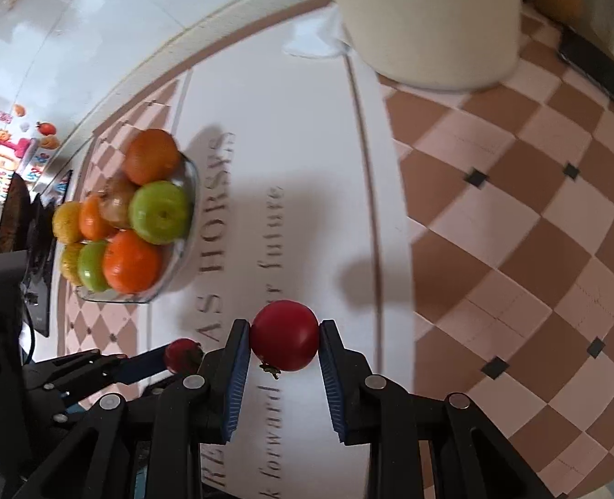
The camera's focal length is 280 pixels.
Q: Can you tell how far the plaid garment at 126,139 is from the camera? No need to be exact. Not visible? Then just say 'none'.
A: none
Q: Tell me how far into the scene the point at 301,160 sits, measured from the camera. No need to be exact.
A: About 0.22 m.
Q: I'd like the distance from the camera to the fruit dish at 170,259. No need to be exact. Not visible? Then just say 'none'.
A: It's about 0.24 m away.
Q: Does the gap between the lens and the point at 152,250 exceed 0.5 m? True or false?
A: false
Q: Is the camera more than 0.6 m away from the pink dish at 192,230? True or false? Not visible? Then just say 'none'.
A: none
